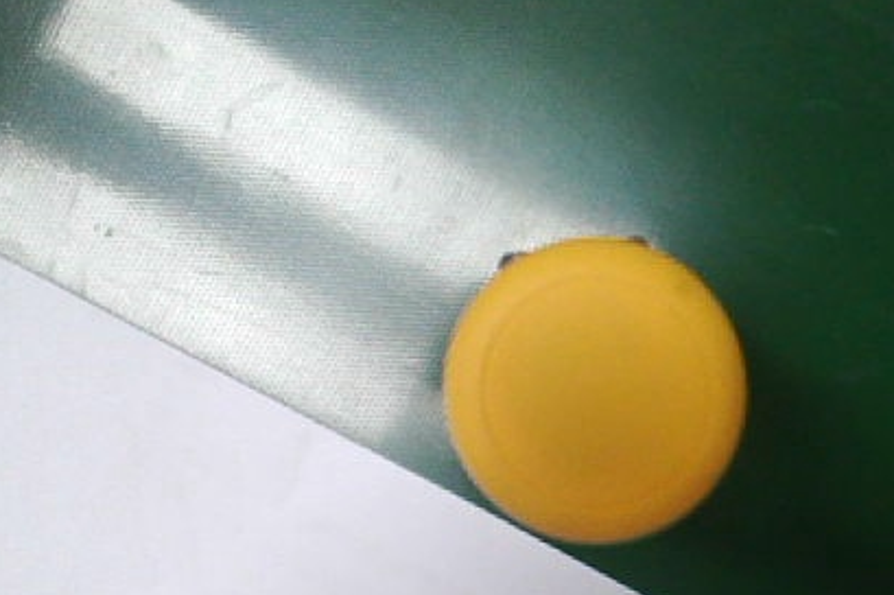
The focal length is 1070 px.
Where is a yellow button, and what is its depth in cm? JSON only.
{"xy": [595, 359], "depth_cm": 14.0}
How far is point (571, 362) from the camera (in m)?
0.140
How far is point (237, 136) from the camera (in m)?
0.200
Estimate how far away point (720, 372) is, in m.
0.142
